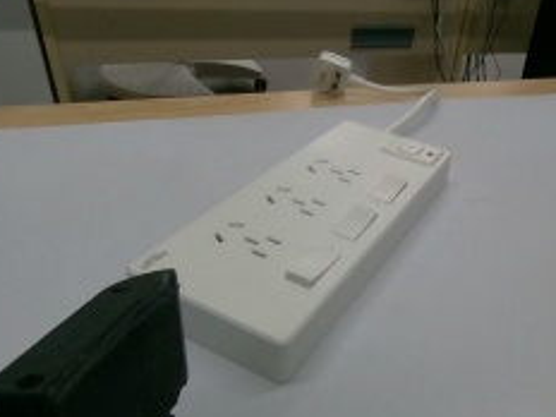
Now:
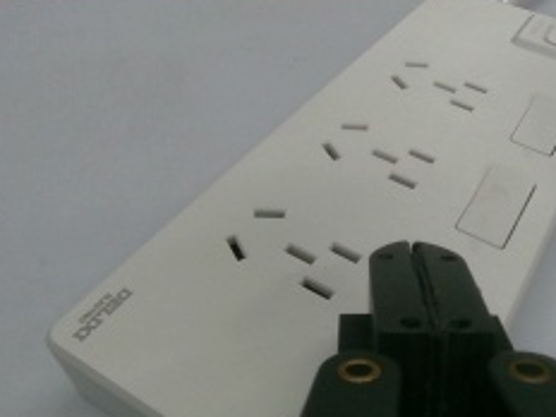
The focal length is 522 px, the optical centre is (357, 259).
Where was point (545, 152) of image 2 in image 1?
[386, 201]
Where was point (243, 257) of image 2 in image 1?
[222, 241]
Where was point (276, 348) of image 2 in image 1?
[237, 274]
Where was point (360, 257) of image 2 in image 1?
[281, 242]
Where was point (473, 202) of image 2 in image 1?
[342, 222]
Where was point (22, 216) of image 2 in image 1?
[95, 236]
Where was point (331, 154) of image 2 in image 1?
[270, 201]
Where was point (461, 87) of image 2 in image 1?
[345, 172]
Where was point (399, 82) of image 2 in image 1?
[311, 169]
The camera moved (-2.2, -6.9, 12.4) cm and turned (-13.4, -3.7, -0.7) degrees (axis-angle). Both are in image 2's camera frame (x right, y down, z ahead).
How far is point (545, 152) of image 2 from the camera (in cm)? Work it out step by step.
In image 1: (386, 201)
Lens distortion: small
Without the rotation = (386, 201) rotated by (13.4, 3.7, 0.7) degrees = (424, 71)
Shift in x = 424 − 545 = -121 px
Pixels from centre = 424 − 357 = 67 px
Depth = (focal length × move right − pixels from centre × move ahead) ÷ shift = (522 × (-2.2) − 67 × 12.4) ÷ (-121) = (-1148.4 − 830.8) ÷ (-121) = -1979.2 ÷ (-121) = 16.4 cm
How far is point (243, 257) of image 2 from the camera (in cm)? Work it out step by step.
In image 1: (222, 241)
Lens distortion: small
Without the rotation = (222, 241) rotated by (13.4, 3.7, 0.7) degrees = (254, 115)
Shift in y = 115 − 257 = -142 px
Pixels from centre = 115 − 259 = -144 px
Depth = (focal length × move down − pixels from centre × move ahead) ÷ shift = (522 × (-6.9) − (-144) × 12.4) ÷ (-142) = (-3601.8 − (-1785.6)) ÷ (-142) = -1816.2 ÷ (-142) = 12.8 cm
